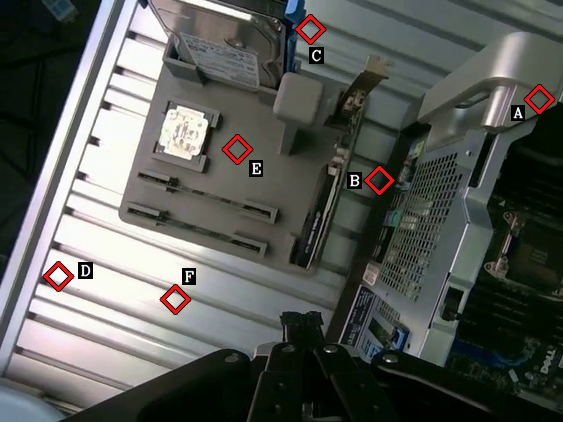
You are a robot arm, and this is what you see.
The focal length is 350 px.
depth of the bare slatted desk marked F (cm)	36.9
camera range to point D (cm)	36.8
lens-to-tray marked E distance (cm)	36.0
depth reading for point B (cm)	37.2
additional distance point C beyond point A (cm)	16.3
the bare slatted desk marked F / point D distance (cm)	12.8
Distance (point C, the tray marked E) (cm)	15.3
